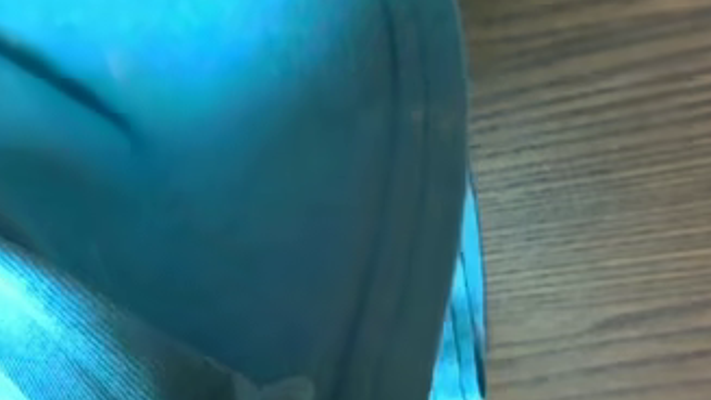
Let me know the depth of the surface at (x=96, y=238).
The depth is 20.3 cm.
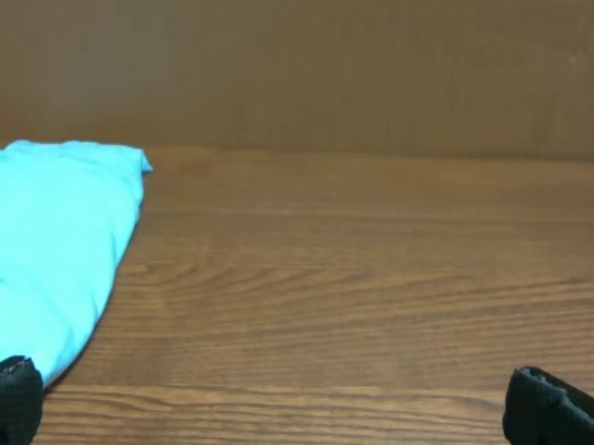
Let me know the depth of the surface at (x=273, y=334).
The depth is 33.9 cm.
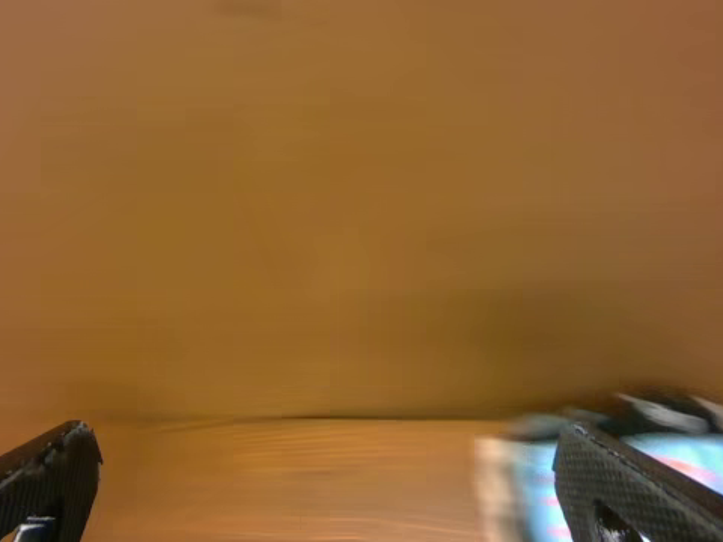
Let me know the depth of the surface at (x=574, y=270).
The depth is 44.9 cm.
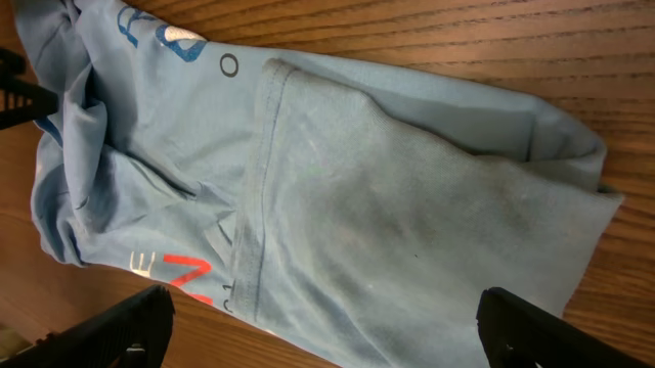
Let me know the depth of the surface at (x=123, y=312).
The depth is 7.4 cm.
